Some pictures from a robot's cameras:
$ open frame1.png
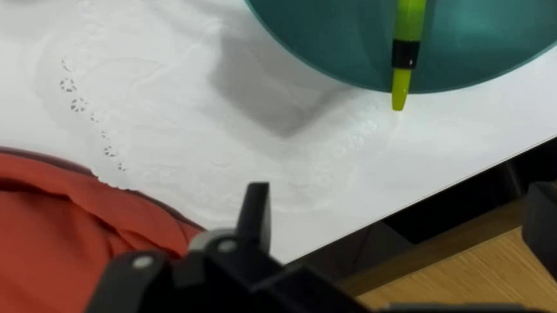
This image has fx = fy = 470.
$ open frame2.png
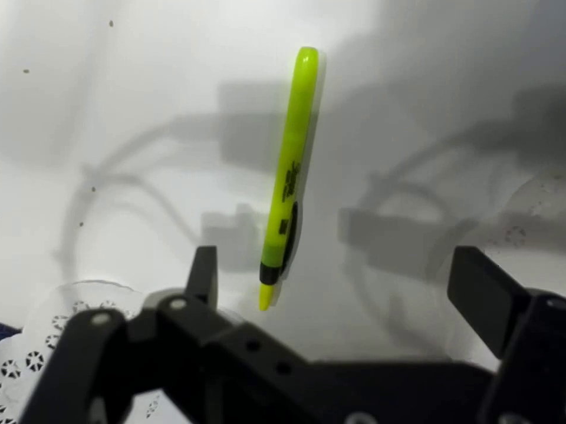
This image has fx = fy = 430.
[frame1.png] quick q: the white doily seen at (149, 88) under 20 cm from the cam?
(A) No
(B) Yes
(A)
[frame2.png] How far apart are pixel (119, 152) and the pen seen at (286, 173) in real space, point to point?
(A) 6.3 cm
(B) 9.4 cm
(B)
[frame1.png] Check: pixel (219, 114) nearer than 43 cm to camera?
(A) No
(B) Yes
(B)
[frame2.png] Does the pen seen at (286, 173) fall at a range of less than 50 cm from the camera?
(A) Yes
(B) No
(A)
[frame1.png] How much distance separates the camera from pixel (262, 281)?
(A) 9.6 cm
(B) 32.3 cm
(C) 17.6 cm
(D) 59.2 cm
(A)
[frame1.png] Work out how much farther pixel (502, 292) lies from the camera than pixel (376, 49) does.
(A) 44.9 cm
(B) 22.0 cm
(B)
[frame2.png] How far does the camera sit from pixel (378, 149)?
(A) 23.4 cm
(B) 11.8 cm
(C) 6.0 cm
(A)
